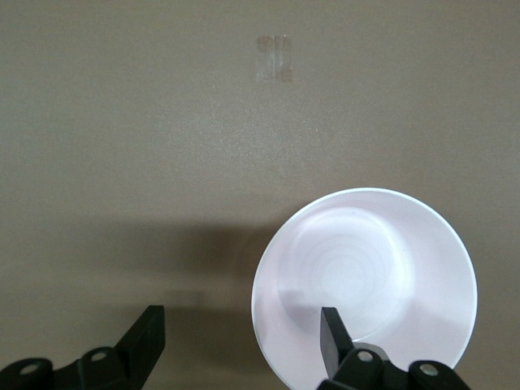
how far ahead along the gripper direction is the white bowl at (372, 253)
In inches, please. 1.5 in.
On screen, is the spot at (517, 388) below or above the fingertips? Below.
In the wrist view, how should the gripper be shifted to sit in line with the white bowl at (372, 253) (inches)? 3.1 in right / 0.9 in up.
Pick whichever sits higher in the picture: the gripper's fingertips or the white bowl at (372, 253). The white bowl at (372, 253).
